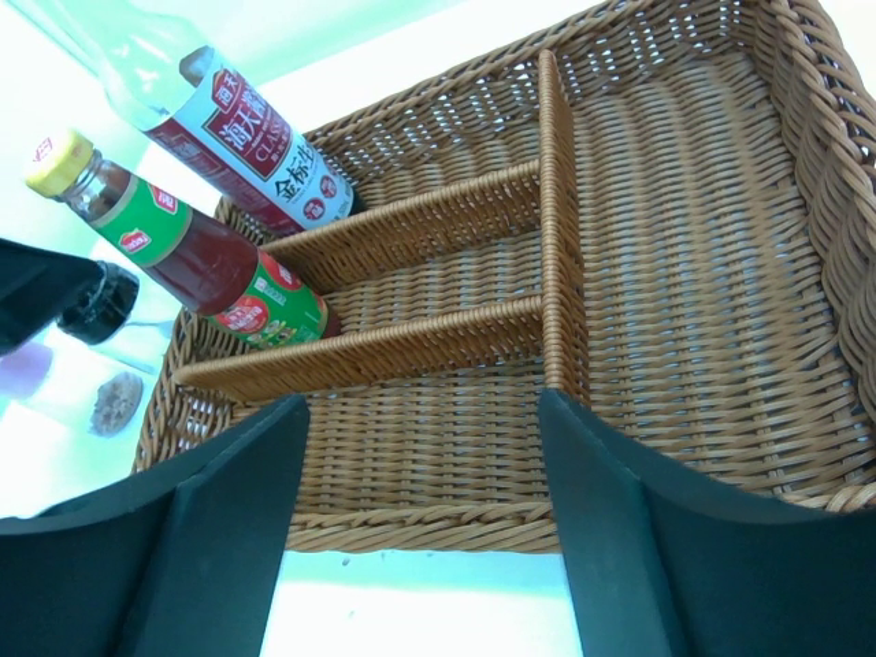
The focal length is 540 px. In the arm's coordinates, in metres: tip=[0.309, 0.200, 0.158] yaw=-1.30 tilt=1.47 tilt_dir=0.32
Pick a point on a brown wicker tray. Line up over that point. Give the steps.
Brown wicker tray: at (726, 112)
Going straight down, the gripper lands at: (571, 510)
Error right in the image: about 0.121 m
Error up in the image: about 0.195 m
Image right, in the arm's axes = (cos(yaw), sin(yaw)) = (cos(-1.30), sin(-1.30)) = (0.267, -0.964)
Image up, in the arm's axes = (-sin(yaw), cos(yaw)) = (0.964, 0.267)
Move = error right * image right + error up * image up = 0.121 * (0.267, -0.964) + 0.195 * (0.964, 0.267) = (0.220, -0.065) m
New position = tip + move = (0.309, 0.200) + (0.220, -0.065) = (0.529, 0.135) m
Length of the move = sqrt(0.220^2 + (-0.065)^2) = 0.229 m
Lined up before the move (within 0.02 m)? 0.229 >= 0.02, so no
